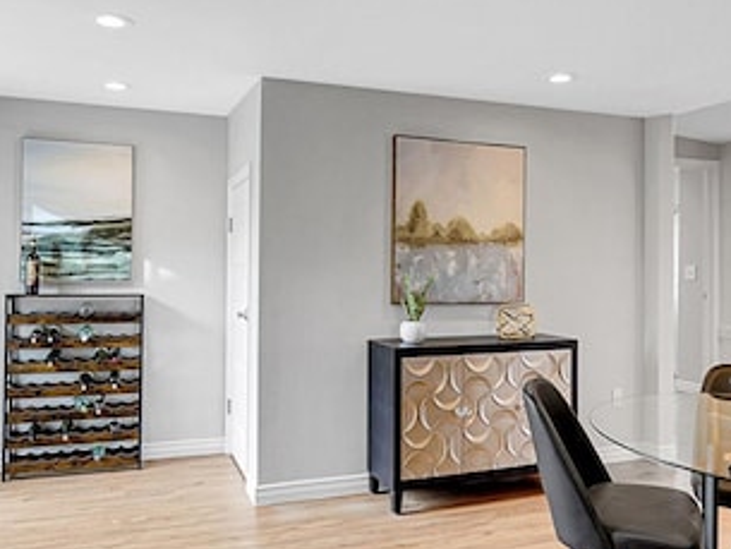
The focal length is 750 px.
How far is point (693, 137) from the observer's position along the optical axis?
6401mm

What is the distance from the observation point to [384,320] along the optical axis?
4.32 m

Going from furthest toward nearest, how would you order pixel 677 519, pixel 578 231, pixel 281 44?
pixel 578 231 > pixel 281 44 > pixel 677 519

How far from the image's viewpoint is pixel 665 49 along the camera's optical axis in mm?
3303

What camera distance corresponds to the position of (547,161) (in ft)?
15.4

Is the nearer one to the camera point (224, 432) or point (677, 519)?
point (677, 519)

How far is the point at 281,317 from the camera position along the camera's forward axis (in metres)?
4.11

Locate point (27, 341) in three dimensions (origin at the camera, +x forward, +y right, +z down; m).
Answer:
(4.77, -2.00, 0.39)

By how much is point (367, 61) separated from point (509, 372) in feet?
6.07

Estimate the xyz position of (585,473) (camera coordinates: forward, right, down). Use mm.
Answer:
(2635, 790, 701)

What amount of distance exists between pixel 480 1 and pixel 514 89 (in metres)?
1.50

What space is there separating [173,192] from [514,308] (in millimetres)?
2379

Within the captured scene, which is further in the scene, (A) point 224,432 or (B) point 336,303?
(A) point 224,432

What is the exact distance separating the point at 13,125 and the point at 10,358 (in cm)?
142

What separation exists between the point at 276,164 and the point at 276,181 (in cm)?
9

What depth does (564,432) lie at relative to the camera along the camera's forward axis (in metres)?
2.52

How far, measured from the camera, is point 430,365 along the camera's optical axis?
3992 mm

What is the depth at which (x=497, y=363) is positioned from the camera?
4.13 meters

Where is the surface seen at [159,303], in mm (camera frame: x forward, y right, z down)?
(5141, -1335, 178)

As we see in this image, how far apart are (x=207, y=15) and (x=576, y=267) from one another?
2827 millimetres

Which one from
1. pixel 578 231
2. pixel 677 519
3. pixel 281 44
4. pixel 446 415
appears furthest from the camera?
pixel 578 231

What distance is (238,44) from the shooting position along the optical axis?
3.42 metres

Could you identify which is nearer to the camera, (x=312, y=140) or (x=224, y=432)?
(x=312, y=140)
